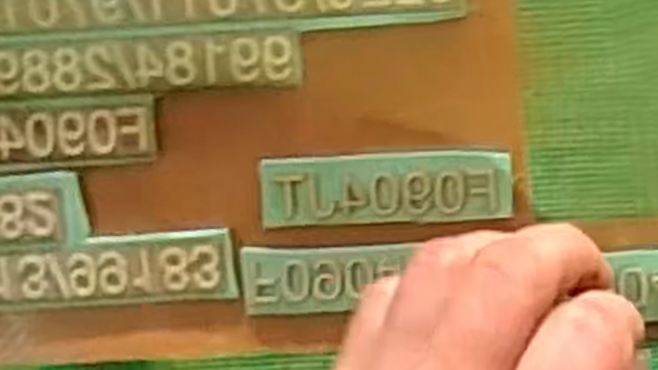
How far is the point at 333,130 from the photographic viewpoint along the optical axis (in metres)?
0.317

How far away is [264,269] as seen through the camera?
0.317 metres

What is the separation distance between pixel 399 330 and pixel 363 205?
68mm

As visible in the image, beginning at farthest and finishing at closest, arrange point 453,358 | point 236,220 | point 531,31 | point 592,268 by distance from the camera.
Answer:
1. point 236,220
2. point 531,31
3. point 592,268
4. point 453,358

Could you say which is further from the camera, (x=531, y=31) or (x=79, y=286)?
(x=79, y=286)

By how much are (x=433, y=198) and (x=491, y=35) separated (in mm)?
50

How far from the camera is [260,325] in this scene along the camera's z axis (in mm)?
322

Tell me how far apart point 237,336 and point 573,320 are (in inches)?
4.84

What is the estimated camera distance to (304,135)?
12.54 inches

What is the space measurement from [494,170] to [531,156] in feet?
0.039

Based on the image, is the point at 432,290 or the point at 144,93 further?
the point at 144,93

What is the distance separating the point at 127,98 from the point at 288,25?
0.053 meters

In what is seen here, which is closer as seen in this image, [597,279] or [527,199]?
[597,279]

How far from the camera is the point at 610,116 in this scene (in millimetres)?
297

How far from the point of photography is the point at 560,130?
299 mm

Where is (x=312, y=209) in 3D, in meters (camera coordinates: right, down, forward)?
(-0.005, 0.007, 0.312)

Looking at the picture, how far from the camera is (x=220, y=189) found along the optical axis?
1.067 feet

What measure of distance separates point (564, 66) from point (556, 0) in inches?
0.74

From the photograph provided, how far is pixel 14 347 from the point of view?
1.096 feet

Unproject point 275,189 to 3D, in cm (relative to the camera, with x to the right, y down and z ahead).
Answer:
(-1.6, 0.1, 31.2)

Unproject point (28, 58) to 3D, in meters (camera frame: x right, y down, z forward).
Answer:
(-0.088, -0.037, 0.320)

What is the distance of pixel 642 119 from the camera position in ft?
0.968

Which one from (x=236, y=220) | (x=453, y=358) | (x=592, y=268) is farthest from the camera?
(x=236, y=220)
